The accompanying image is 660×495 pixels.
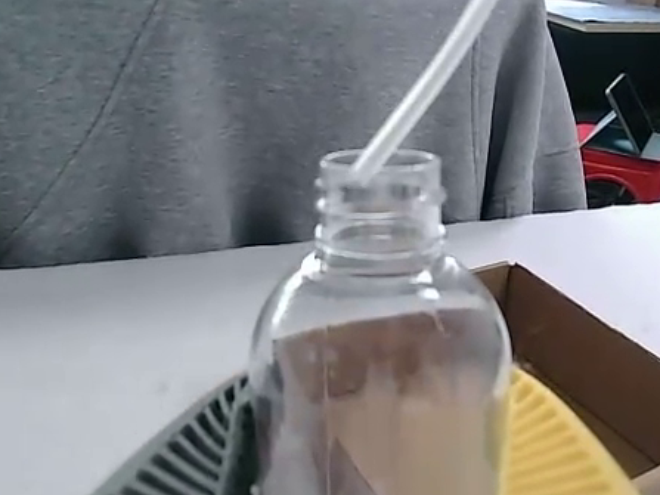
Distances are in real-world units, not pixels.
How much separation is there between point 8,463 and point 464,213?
36.5 cm

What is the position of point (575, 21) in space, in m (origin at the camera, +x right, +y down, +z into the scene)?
(0.638, -0.588, 1.718)

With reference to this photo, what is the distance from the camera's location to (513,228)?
1.734 feet

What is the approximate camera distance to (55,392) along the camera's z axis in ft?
1.129

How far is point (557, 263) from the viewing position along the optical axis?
47.9 centimetres

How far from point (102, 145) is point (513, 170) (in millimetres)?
311

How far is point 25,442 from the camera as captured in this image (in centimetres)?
31.3

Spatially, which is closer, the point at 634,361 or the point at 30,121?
the point at 634,361

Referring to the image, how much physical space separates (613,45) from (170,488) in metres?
2.006

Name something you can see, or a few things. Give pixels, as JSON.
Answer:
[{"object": "clear bottle", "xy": [380, 380]}]

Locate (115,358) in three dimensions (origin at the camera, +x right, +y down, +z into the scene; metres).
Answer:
(-0.117, 0.061, 0.370)

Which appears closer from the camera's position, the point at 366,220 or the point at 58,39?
the point at 366,220

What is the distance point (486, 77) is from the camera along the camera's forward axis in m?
0.488

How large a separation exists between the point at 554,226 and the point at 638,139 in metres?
1.250

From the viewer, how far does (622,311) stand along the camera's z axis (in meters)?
0.426

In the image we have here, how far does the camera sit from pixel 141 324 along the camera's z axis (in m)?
0.398

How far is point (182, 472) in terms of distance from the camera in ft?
0.335

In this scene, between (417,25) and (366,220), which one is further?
(417,25)
